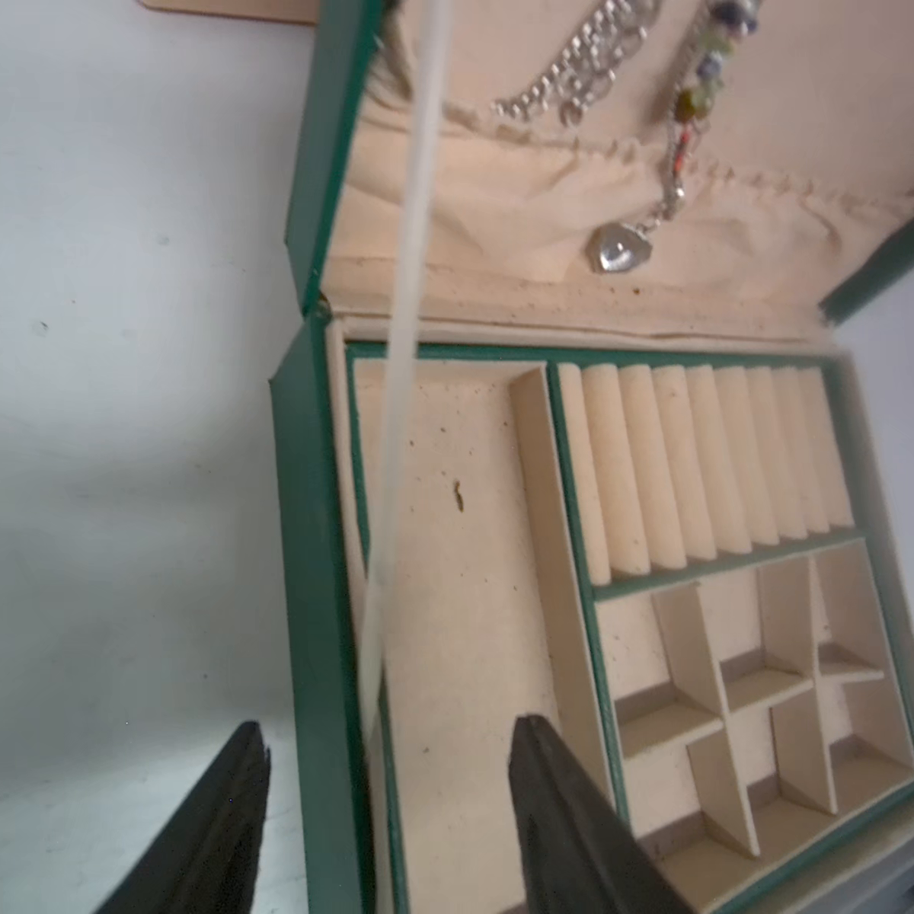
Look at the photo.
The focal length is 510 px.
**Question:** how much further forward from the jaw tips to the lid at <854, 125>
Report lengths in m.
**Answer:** 0.105 m.

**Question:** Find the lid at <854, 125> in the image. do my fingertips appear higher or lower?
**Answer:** Lower.

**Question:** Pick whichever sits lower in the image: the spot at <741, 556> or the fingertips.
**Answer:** The fingertips.

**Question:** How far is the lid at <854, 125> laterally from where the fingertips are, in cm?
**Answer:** Right 12.9 cm.

